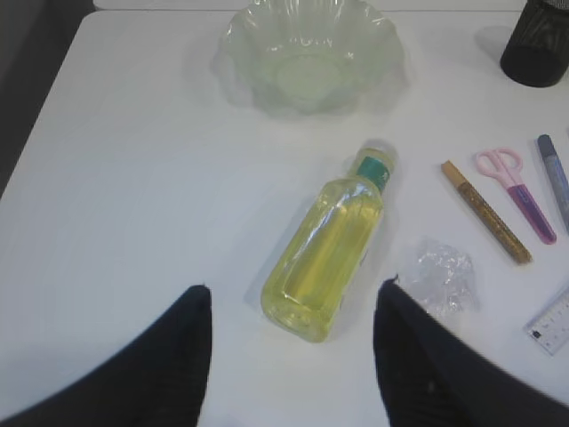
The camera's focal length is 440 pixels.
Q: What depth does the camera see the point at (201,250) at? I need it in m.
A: 0.418
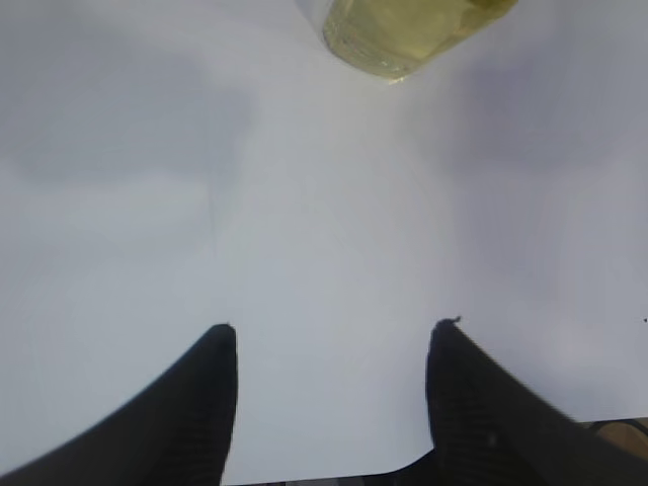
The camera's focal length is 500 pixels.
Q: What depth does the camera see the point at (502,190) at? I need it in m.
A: 0.304
